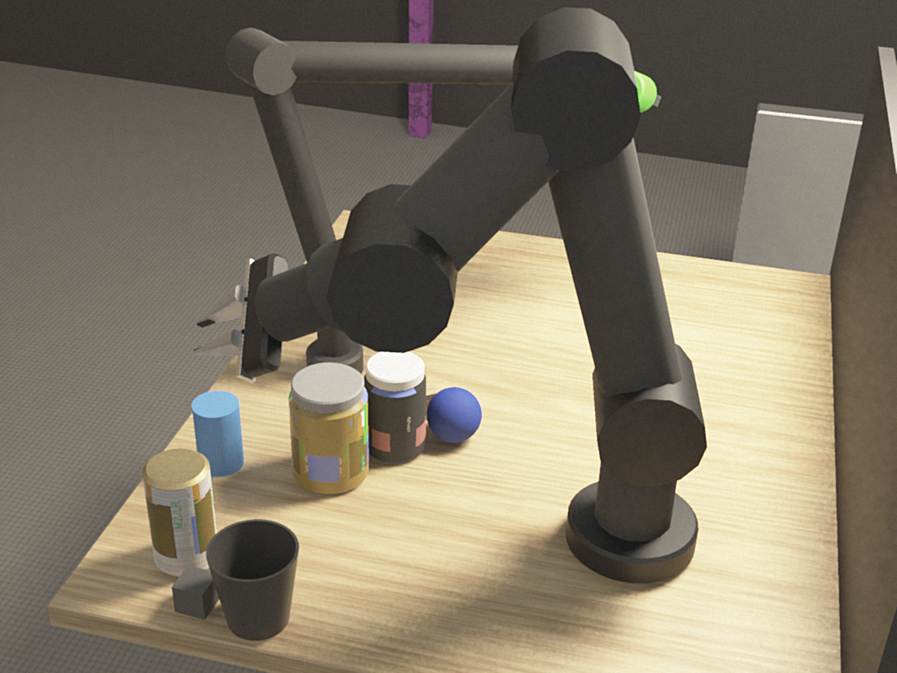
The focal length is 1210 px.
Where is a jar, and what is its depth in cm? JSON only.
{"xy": [395, 406], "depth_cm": 137.0}
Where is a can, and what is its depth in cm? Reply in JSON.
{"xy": [179, 509], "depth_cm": 120.1}
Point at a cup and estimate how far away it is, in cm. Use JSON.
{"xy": [253, 560], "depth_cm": 121.1}
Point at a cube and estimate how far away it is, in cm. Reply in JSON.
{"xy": [194, 593], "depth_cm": 118.6}
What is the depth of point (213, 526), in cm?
124.8
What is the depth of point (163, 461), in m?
1.218
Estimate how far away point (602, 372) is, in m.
1.173
